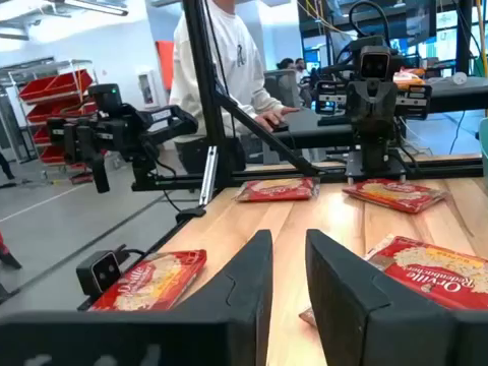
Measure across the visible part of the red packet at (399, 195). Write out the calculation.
Actual size ≈ 16.1 cm
Endpoints: (353, 185), (432, 203)
Size in the image = √((432 - 353)² + (203 - 185)²) = 81 px
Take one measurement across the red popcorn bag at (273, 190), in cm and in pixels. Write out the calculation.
Actual size ≈ 18.4 cm
Endpoints: (237, 192), (318, 188)
Size in the image = √((318 - 237)² + (192 - 188)²) = 81 px
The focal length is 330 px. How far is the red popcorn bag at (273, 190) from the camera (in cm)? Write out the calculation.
Distance = focal length × actual size / size in the image = 330 × 18.4 / 81 = 75.0 cm
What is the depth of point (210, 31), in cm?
76.1
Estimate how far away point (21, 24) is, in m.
4.584
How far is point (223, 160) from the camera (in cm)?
82.2
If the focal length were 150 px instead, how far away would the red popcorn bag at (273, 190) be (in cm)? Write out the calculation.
Distance = focal length × actual size / size in the image = 150 × 18.4 / 81 = 34.1 cm
